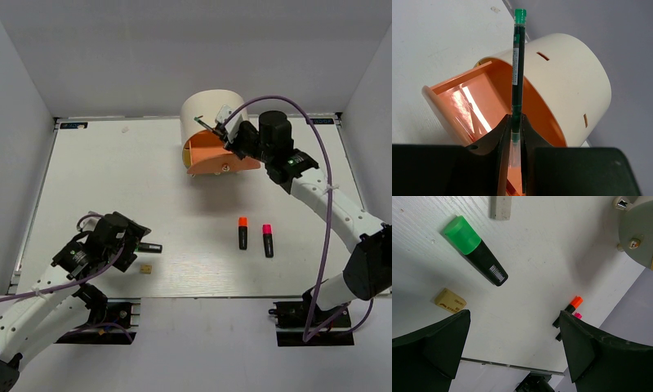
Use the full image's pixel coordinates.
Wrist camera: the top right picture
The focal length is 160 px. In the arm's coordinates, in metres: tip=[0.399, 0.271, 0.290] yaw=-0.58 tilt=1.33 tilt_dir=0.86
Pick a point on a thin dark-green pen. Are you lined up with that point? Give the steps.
Thin dark-green pen: pixel (517, 61)
Spot straight below the gripper: (515, 118)
Offset right in the image ≈ -0.016 m
Offset up in the image ≈ 0.035 m
Image right, in the arm's axes = (cos(yaw), sin(yaw)) = (cos(-0.58), sin(-0.58)) = (0.836, -0.548)
Image up, in the arm's axes = (-sin(yaw), cos(yaw)) = (0.548, 0.836)
Move = offset right × image right + offset up × image up = -0.016 × (0.836, -0.548) + 0.035 × (0.548, 0.836) = (0.006, 0.038) m
Goal = tip + move = (0.399, 0.271) + (0.006, 0.038) = (0.405, 0.309) m
Length of the move = √(0.006² + 0.038²) = 0.038 m
Lined up (within 0.02 m)? 0.038 ≥ 0.02, so no
